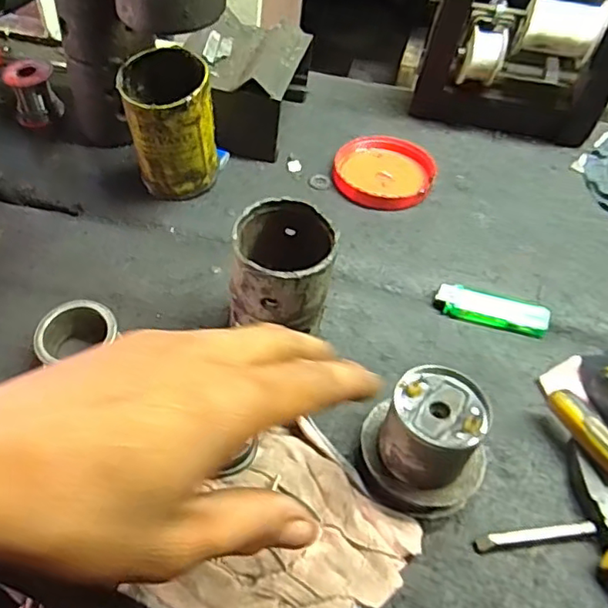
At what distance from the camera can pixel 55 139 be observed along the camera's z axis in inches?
22.12

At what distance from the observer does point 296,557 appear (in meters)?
0.35

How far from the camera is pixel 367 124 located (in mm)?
627

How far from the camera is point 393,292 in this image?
491mm

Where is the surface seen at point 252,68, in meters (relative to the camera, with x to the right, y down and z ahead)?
(-0.051, -0.217, 0.519)

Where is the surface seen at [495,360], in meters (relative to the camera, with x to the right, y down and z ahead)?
(0.134, 0.040, 0.466)

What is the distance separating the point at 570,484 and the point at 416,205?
10.21 inches

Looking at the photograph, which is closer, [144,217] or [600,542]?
[600,542]

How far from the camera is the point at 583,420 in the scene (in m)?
0.40

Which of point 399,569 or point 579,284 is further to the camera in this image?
point 579,284

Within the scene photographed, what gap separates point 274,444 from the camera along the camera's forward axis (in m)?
0.39

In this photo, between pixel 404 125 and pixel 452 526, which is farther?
pixel 404 125

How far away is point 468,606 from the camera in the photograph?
1.164 ft

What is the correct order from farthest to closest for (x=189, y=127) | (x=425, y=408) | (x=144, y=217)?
(x=144, y=217) → (x=189, y=127) → (x=425, y=408)

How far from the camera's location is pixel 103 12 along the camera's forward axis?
0.46 m

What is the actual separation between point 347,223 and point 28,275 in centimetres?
28.8

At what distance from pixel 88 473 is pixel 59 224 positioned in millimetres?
399

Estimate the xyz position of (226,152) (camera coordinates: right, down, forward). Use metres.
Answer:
(-0.080, -0.152, 0.560)

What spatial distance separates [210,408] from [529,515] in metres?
0.28

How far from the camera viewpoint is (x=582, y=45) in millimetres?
540

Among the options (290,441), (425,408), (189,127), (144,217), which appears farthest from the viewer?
(144,217)

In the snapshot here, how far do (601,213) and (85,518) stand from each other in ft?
1.78

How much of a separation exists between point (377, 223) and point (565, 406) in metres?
0.21
